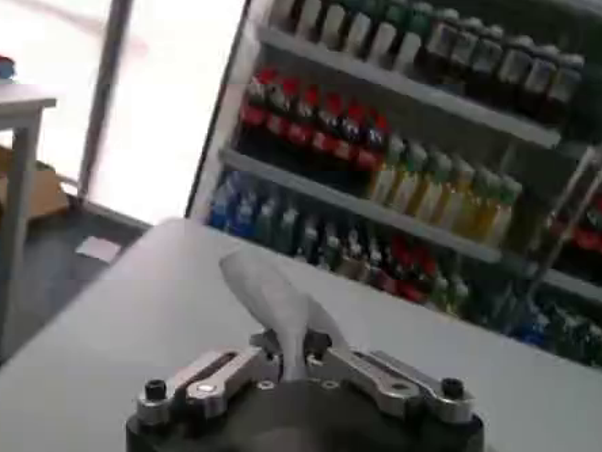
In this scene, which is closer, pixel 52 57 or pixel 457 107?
pixel 457 107

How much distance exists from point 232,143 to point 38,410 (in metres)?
1.158

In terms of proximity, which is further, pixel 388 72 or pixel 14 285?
pixel 388 72

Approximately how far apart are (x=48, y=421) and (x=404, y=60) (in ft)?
4.088

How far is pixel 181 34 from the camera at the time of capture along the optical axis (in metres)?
1.836

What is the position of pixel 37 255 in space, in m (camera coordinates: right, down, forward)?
(-1.026, 0.116, 1.651)

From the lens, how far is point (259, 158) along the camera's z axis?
4.392 ft

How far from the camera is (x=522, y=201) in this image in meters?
1.369

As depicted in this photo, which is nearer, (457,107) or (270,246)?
(457,107)

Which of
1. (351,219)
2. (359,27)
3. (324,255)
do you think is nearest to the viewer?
(359,27)

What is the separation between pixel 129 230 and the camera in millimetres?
2075

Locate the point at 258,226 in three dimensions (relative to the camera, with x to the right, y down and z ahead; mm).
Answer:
(-135, 0, 1380)

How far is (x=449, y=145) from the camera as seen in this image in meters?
1.661

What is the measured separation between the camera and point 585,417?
1.686ft

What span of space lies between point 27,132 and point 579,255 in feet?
5.062

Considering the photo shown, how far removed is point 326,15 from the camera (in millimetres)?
1251

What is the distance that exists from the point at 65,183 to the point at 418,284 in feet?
5.461

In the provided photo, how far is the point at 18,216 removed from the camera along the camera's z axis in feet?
3.270

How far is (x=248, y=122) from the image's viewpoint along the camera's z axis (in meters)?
1.318

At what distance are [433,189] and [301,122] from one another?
1.417ft

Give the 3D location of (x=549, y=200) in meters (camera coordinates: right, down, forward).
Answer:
(0.666, -0.069, 1.261)

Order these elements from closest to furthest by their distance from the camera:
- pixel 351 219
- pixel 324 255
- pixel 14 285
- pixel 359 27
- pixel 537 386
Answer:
pixel 537 386
pixel 14 285
pixel 359 27
pixel 324 255
pixel 351 219

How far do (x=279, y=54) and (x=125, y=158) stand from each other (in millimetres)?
905
